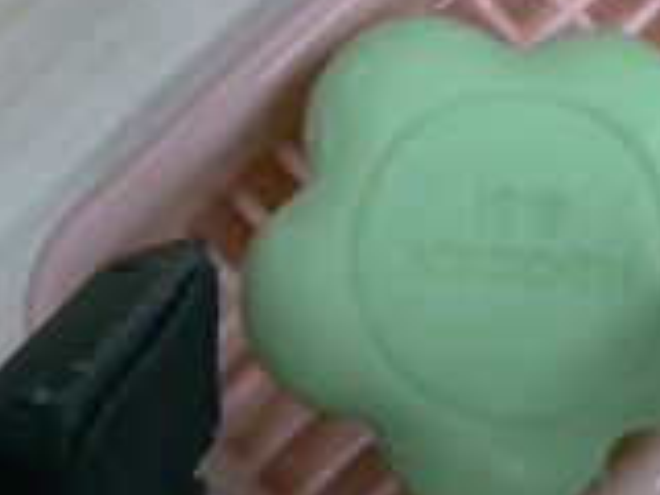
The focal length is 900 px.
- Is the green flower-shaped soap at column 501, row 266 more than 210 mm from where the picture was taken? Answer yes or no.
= No
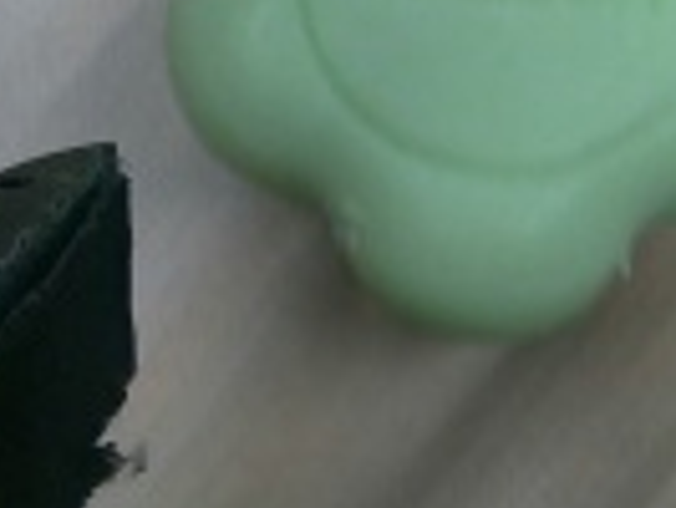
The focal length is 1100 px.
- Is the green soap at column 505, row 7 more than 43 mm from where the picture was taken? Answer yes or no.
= Yes
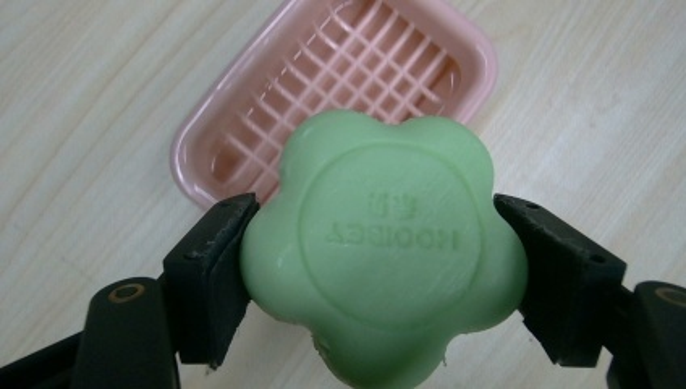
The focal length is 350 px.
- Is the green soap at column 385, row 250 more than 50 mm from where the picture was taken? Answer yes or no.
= Yes
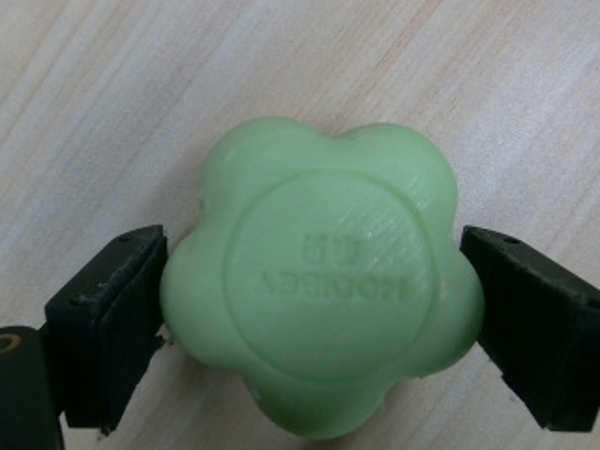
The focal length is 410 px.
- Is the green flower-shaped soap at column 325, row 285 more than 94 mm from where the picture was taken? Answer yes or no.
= No
